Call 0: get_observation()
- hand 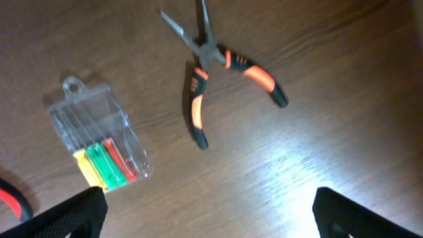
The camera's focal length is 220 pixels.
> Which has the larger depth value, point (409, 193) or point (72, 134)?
Point (409, 193) is the more distant one.
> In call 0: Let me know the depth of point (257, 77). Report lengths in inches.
About 9.3 inches from the camera.
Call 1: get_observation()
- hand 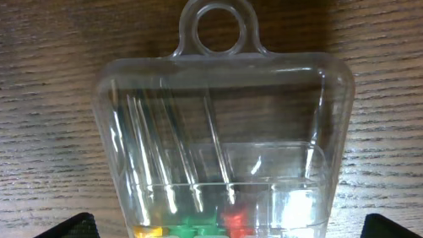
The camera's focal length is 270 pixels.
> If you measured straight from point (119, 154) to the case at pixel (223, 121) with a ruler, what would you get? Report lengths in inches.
Around 1.5 inches.
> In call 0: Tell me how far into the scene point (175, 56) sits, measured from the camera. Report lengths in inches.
Somewhere near 9.3 inches.
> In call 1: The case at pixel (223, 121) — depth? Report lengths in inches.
It's about 3.7 inches away.
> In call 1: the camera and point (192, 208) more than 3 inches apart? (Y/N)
Y
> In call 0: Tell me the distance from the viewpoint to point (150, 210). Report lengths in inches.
Close to 10.8 inches.
